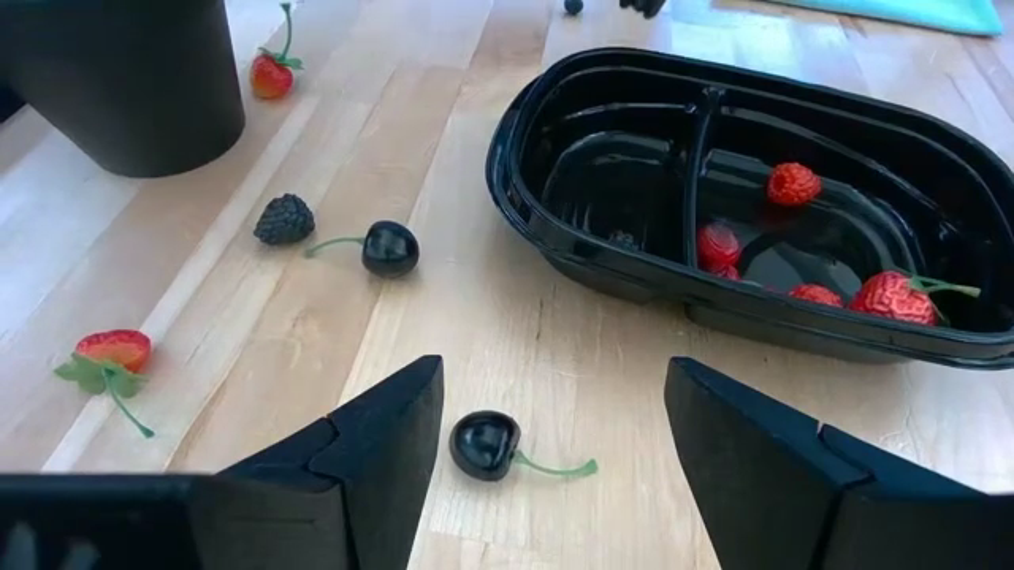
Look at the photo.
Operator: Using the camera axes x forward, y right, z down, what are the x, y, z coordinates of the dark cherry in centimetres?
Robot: (18.0, -1.0, 5.4)
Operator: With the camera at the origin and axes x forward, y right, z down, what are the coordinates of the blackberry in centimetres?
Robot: (23.8, -10.4, -3.3)
